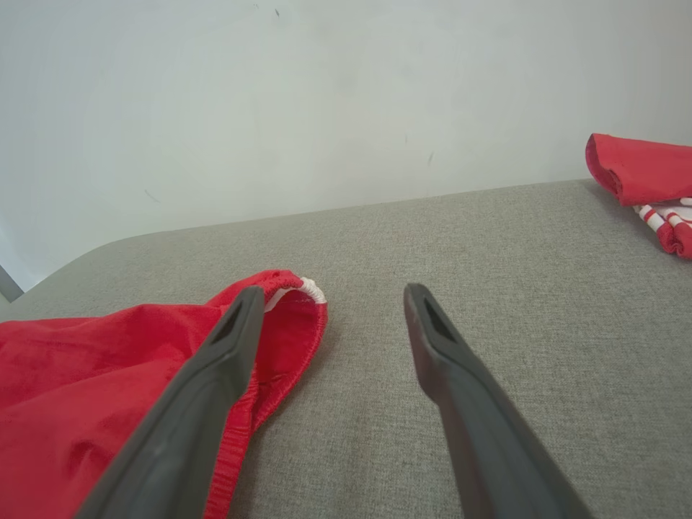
Measured in 3D, the distance from the garment at pixel (29, 390) to the spot at (128, 336) is 5.9 cm.
The depth of the spot at (404, 202) is 40.4 cm.
The camera's distance to the garment at pixel (29, 390) comes out to 19.2 cm.
A straight line from the spot at (372, 316) to the spot at (360, 152) would be 37.0 cm long.
The estimated depth of the spot at (95, 260) from the camera is 47.6 cm.
In camera coordinates, the spot at (360, 152) has a depth of 54.6 cm.
As for the spot at (628, 473) and the spot at (372, 316), the farther away is the spot at (372, 316).
Along the camera's viewing axis, the spot at (365, 211) is 39.8 cm out.
